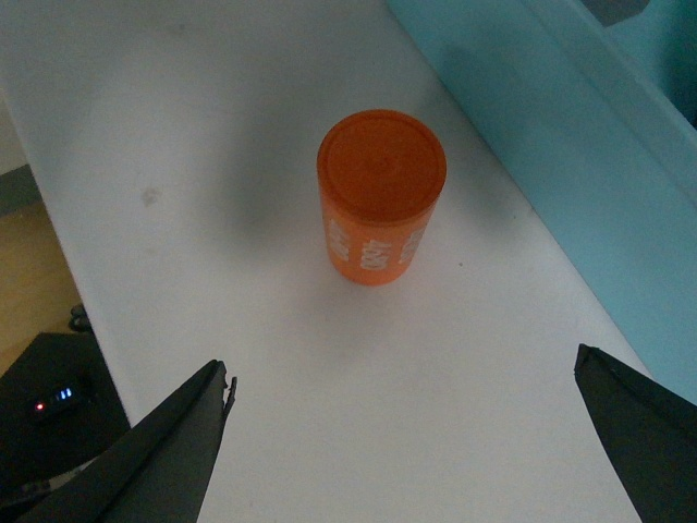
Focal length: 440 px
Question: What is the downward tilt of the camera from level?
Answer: 72 degrees

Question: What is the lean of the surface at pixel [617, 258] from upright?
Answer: 4 degrees

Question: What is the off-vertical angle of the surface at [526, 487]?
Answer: 90 degrees

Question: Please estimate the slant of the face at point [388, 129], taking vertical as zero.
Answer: 87 degrees

